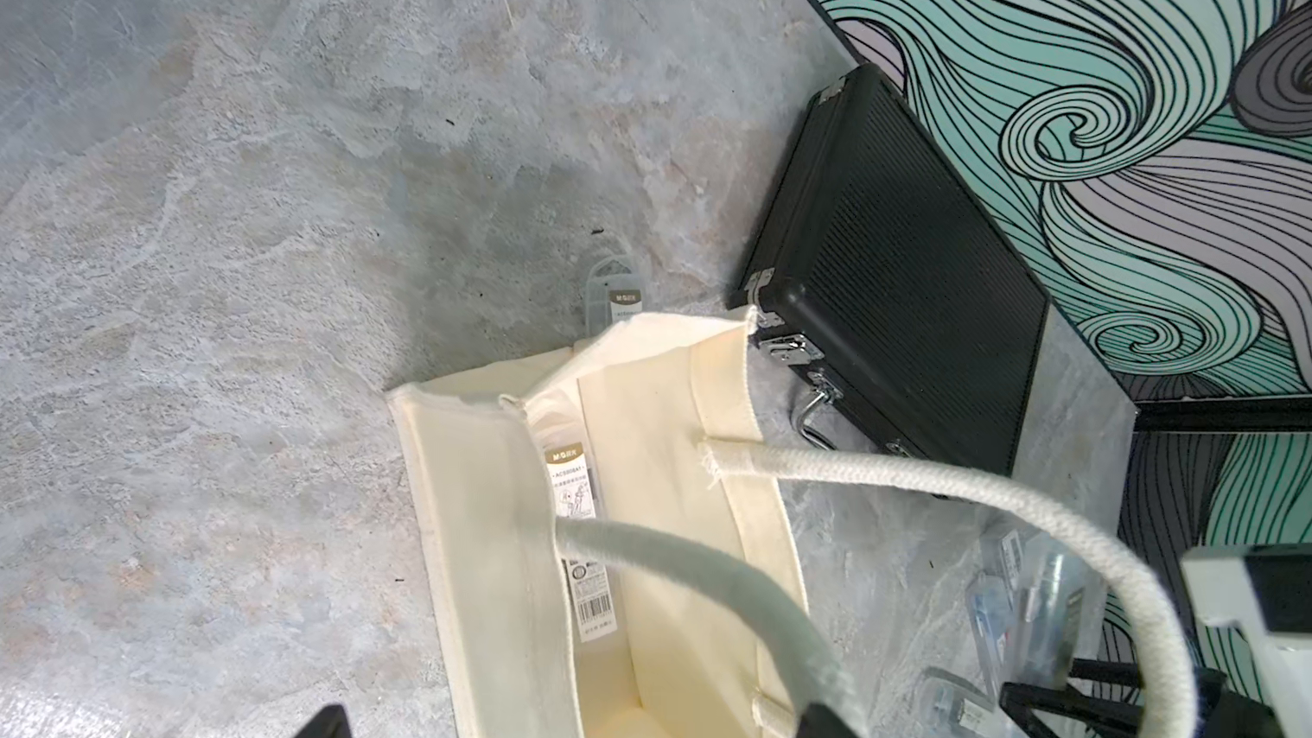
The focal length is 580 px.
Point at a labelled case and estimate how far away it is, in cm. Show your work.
Position in the image: (898, 295)
Opposite edges: (786, 162), (1011, 467)
Size in the image = √((1011 - 786)² + (467 - 162)²) = 379 px
Actual size ≈ 31.5 cm
Distance from the camera = focal length · actual size / size in the image = 580 · 31.5 / 379 = 48.2 cm
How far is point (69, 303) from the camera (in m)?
0.263
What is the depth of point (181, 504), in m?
0.279
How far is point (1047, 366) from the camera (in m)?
0.680
